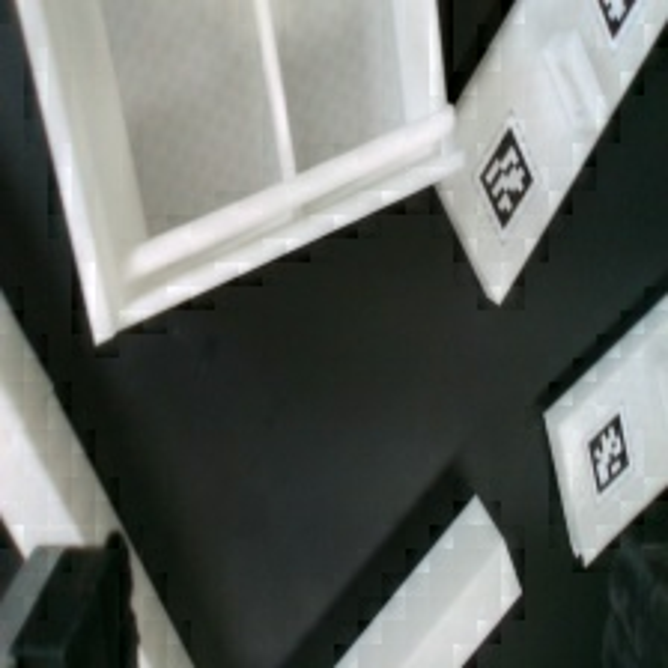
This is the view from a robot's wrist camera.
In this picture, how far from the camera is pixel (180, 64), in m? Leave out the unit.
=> 0.205
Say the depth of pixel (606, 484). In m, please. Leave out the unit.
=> 0.259
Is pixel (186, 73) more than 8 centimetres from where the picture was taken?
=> yes
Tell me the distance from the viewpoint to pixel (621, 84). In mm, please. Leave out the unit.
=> 233
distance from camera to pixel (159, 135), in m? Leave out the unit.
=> 0.207
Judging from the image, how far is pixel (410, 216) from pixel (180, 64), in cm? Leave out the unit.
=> 11.3
